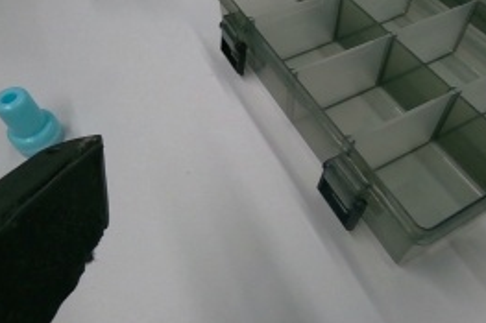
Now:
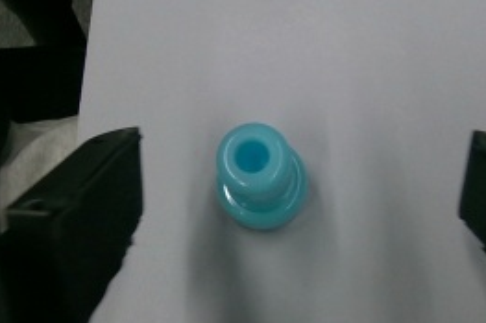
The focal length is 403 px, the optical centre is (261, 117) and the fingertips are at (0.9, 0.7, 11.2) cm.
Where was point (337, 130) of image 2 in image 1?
[78, 103]
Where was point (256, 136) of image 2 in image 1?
[12, 91]
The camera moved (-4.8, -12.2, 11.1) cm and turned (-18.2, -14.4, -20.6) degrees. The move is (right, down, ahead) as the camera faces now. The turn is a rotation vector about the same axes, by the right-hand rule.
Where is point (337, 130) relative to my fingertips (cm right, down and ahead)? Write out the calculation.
Same point in image 1: (78, 103)
Lens distortion: small
With the camera's turn undone = (78, 103) rotated by (18.2, 14.4, 20.6) degrees = (218, -71)
Shift in y = -71 - 130 = -201 px
Pixels from centre = -71 - 117 = -188 px
Depth = (focal length * move down - pixels from centre * move ahead) / shift = (403 * (-12.2) - (-188) * 11.1) / (-201) = (-4916.6 - (-2086.8)) / (-201) = -2829.8 / (-201) = 14.1 cm
Right of the camera = (x - centre x) * depth / focal length = (337 - 261) * 14.1 / 403 = 2.7 cm
Down from the camera = (y - centre y) * depth / focal length = (130 - 117) * 14.1 / 403 = 0.5 cm
Offset = (right, down, depth) - fingertips = (2.7, 0.5, 14.1) - (0.9, 0.7, 11.2) = (1.8, -0.2, 2.9) cm
If I closed now, would that point be between the fingertips? no
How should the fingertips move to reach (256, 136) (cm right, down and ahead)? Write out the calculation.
Same point in image 1: (12, 91)
Lens distortion: small
With the camera's turn undone = (12, 91) rotated by (18.2, 14.4, 20.6) degrees = (163, -103)
Shift in y = -103 - 136 = -239 px
Pixels from centre = -103 - 117 = -220 px
Depth = (focal length * move down - pixels from centre * move ahead) / shift = (403 * (-12.2) - (-220) * 11.1) / (-239) = (-4916.6 - (-2442)) / (-239) = -2474.6 / (-239) = 10.4 cm
Right of the camera = (x - centre x) * depth / focal length = (256 - 261) * 10.4 / 403 = -0.1 cm
Down from the camera = (y - centre y) * depth / focal length = (136 - 117) * 10.4 / 403 = 0.5 cm
Offset = (right, down, depth) - fingertips = (-0.1, 0.5, 10.4) - (0.9, 0.7, 11.2) = (-1.0, -0.2, -0.8) cm
If I closed now, would that point be between the fingertips? yes
